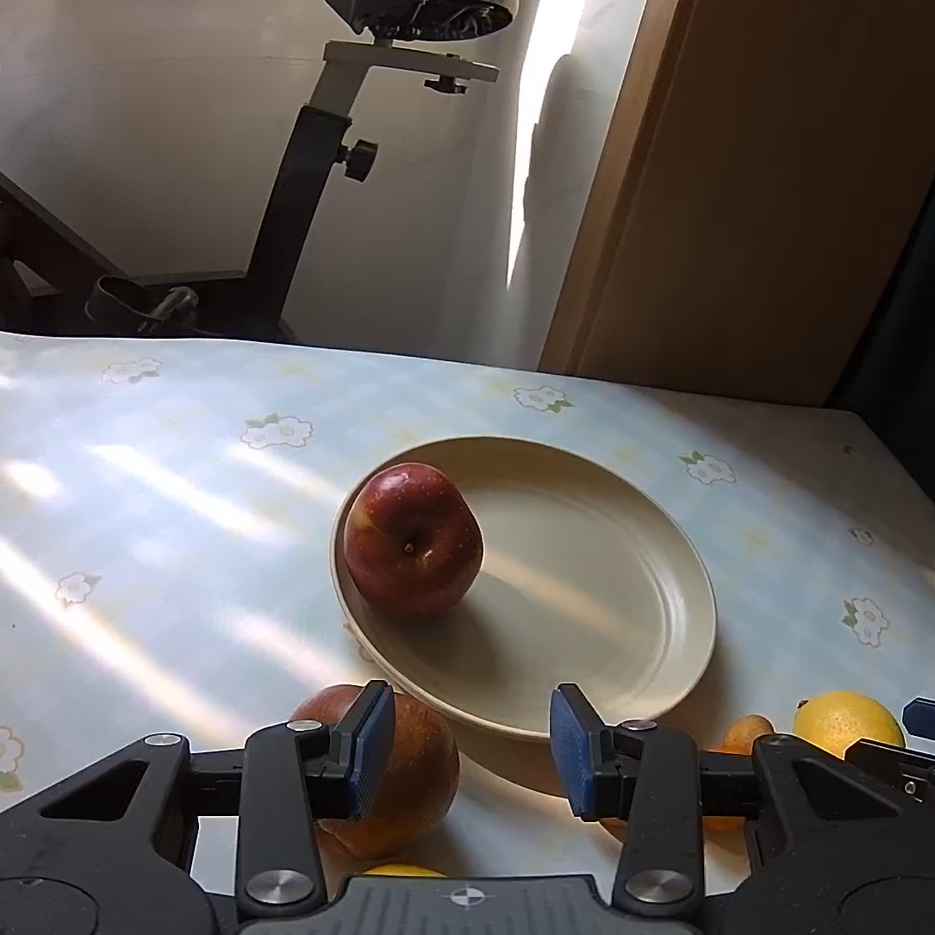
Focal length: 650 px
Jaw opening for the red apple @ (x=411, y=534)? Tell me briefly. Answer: Probably around 5.8 centimetres.
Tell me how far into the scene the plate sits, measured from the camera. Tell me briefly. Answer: Looks like 33.4 centimetres.
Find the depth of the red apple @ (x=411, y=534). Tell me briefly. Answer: Depth: 26.5 centimetres.
